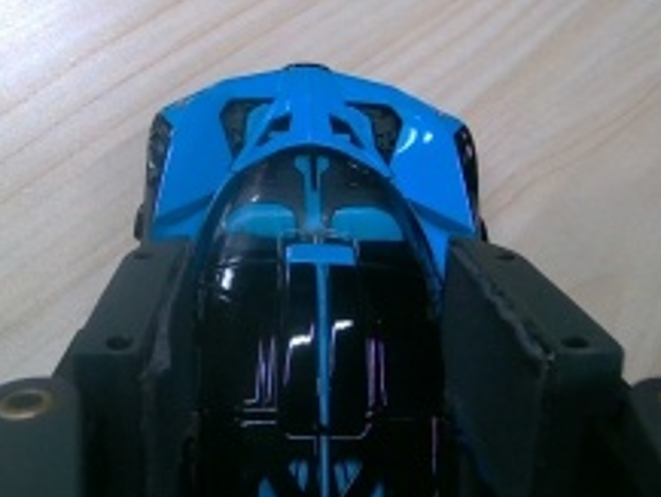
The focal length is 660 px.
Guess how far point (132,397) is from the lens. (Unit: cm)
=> Estimated at 6.8 cm.
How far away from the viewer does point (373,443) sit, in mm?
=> I'd estimate 87 mm.
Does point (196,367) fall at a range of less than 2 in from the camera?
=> No
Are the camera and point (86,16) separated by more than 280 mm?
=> No
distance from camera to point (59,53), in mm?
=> 168 mm or so.
